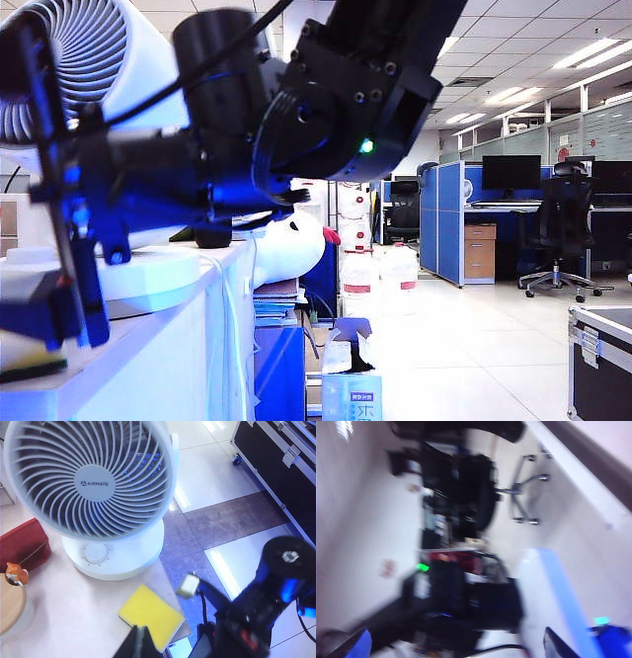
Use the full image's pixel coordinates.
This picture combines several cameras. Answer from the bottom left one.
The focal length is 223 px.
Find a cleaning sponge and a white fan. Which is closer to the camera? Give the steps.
Cleaning sponge: at (150, 616), depth: about 39.0 cm
White fan: at (93, 486), depth: about 26.1 cm
Compare the depths: 26.1 < 39.0
Closer: white fan
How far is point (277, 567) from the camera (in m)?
0.266
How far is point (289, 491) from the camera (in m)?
1.400
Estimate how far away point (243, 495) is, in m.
1.645
